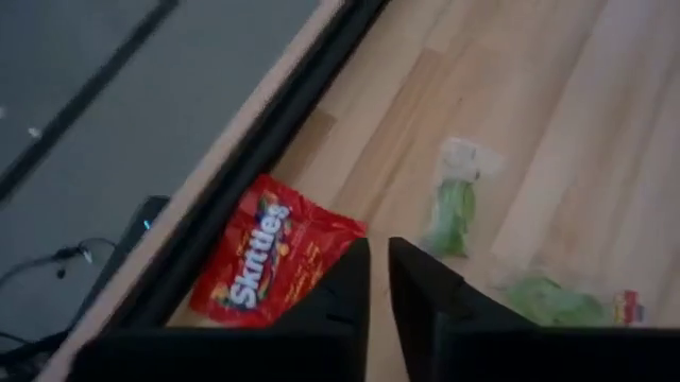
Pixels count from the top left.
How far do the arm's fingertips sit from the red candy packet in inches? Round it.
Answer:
about 3 in
